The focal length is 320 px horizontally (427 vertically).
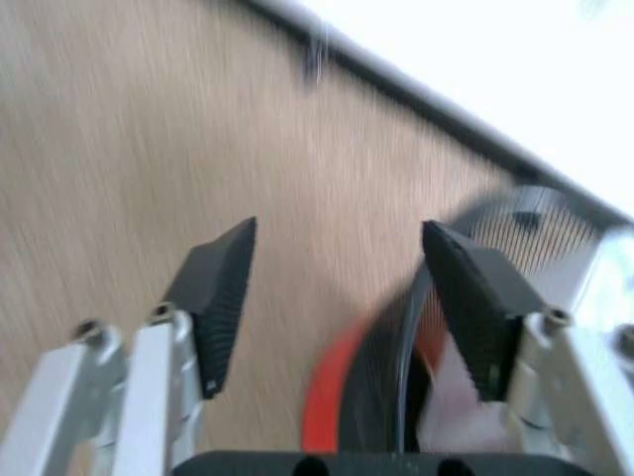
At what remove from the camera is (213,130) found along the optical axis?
44.1 cm

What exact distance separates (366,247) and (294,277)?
0.369ft

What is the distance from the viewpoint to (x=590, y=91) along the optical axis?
1.415ft

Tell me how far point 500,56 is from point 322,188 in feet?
0.890

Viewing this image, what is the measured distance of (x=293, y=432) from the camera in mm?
376

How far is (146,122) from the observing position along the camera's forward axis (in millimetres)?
417

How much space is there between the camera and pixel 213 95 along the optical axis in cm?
45.4

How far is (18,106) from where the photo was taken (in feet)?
1.239

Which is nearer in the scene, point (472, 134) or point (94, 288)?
point (94, 288)

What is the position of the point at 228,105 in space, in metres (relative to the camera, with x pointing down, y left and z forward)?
(-0.143, 0.125, 0.457)

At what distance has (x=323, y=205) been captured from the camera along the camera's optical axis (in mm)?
463

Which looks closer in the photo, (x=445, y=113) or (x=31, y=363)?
(x=31, y=363)

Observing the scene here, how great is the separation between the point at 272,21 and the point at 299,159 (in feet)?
0.537

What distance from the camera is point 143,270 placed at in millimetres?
372

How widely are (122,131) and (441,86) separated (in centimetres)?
44.5

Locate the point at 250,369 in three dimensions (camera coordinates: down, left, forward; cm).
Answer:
(11.4, 7.8, 38.1)

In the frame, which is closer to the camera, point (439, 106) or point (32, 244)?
point (32, 244)

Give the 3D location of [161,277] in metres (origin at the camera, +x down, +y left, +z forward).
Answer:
(0.032, 0.180, 0.375)

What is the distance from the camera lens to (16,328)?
0.324 m

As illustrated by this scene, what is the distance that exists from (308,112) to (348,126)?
0.211 feet

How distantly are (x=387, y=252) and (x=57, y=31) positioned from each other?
0.494 metres
